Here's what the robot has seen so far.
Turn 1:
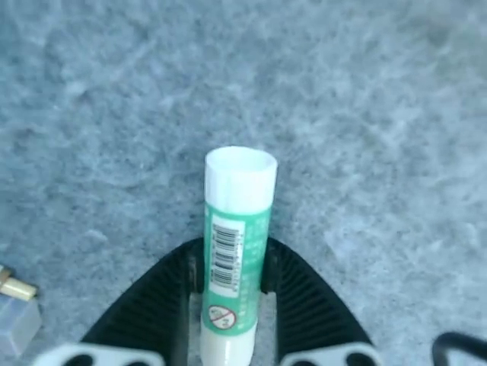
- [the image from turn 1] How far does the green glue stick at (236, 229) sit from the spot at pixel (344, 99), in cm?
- ~4.6 centimetres.
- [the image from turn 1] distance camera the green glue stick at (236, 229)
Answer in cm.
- ~9.6 centimetres.
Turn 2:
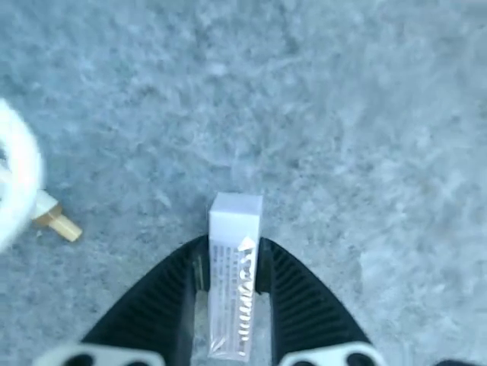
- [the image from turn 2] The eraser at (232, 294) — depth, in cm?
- ~12.1 centimetres.
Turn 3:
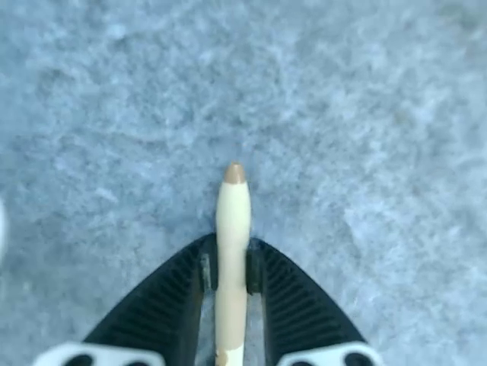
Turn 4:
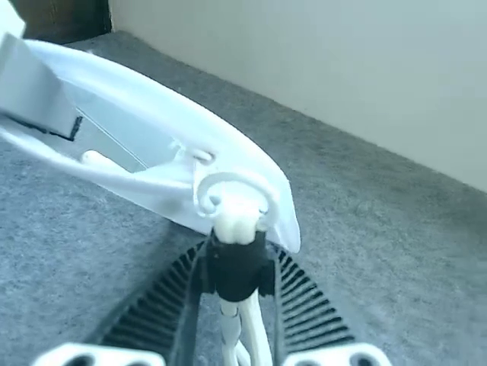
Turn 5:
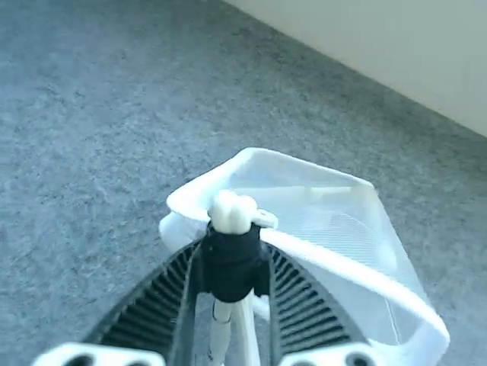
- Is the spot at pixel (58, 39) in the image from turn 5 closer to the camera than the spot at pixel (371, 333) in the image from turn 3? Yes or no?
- No.
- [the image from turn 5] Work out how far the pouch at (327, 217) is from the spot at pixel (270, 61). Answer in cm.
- ~25.5 centimetres.
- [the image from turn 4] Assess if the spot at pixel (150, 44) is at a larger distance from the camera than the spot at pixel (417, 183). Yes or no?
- Yes.
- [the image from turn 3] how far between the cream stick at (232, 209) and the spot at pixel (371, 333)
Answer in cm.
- ~8.2 centimetres.
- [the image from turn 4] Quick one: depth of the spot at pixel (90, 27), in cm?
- ~66.5 centimetres.
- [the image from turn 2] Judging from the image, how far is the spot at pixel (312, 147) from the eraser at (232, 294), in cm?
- ~5.8 centimetres.
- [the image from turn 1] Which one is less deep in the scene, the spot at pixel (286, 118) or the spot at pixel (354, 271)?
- The spot at pixel (286, 118).
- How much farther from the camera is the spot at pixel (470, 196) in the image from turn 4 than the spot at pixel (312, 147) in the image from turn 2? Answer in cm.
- 28.7 centimetres.
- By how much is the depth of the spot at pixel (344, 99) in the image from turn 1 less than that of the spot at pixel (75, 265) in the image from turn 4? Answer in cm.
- 18.1 centimetres.
